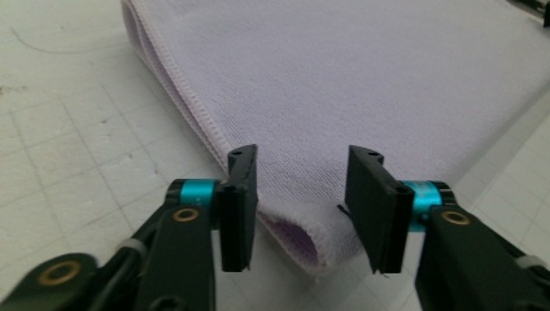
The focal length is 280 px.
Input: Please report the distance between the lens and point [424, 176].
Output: Roughly 14.2 cm.
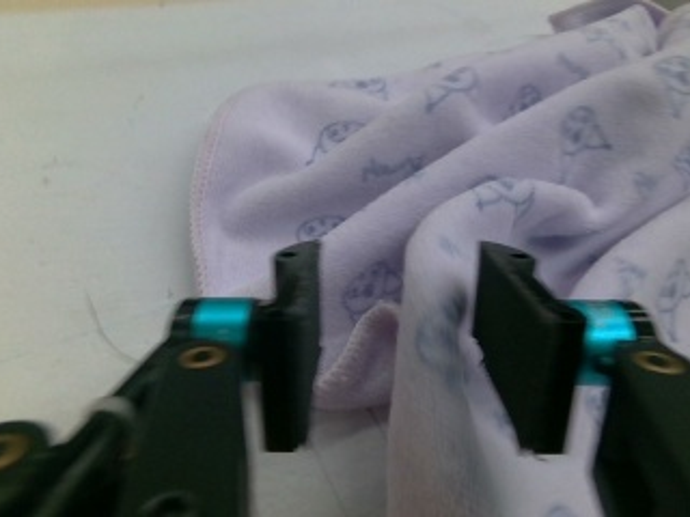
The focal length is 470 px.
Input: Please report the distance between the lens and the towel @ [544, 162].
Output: Roughly 16.9 cm.
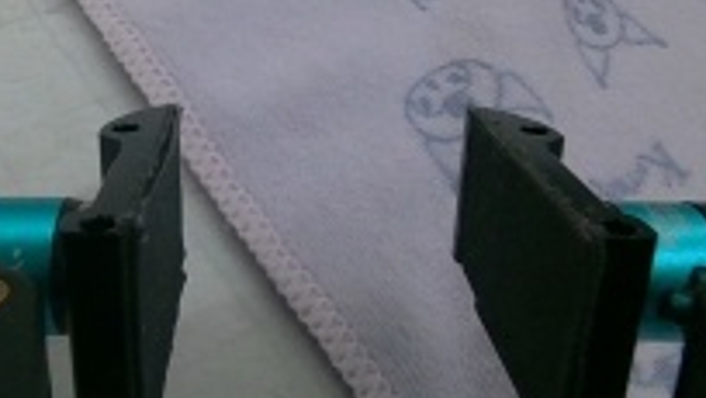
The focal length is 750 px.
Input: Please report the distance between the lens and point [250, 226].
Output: Roughly 12.4 cm.
